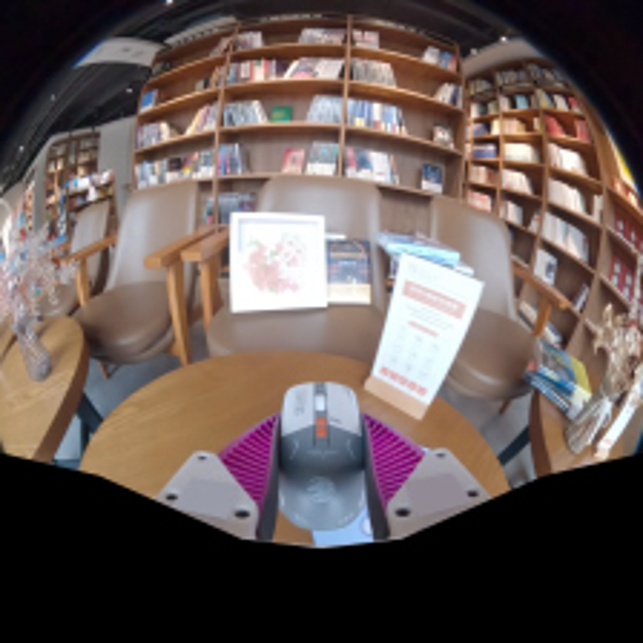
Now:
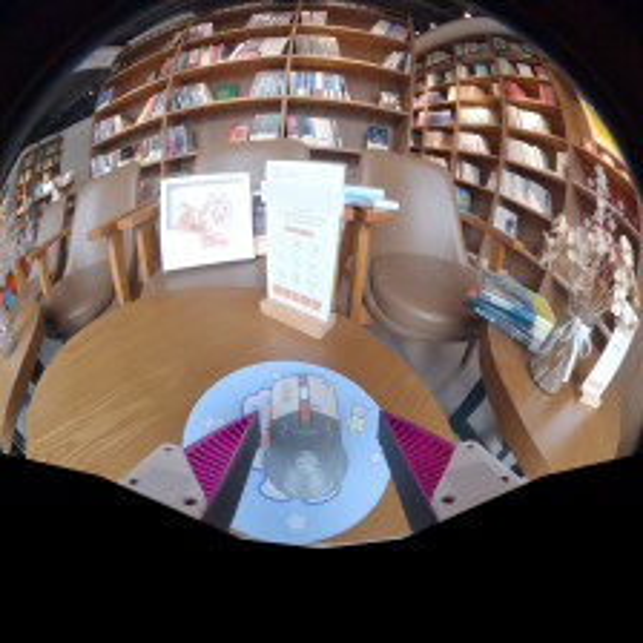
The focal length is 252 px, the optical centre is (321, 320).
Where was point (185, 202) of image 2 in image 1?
[256, 240]
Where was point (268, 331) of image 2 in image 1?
[374, 410]
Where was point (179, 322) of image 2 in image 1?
[281, 393]
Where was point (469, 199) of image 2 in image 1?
[512, 239]
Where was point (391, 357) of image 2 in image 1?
[474, 434]
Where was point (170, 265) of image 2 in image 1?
[239, 306]
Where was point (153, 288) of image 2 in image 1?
[220, 329]
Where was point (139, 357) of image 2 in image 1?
[242, 430]
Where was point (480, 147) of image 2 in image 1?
[523, 186]
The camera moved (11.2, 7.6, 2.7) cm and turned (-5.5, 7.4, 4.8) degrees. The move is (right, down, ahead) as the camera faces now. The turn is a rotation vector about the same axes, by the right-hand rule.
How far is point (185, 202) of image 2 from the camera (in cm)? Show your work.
Same point in image 1: (256, 240)
Lens distortion: too large to triangulate
Depth by eye: about 61.4 cm
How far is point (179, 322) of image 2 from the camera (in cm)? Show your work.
Same point in image 1: (281, 393)
Lens distortion: too large to triangulate
Depth by eye: about 32.8 cm
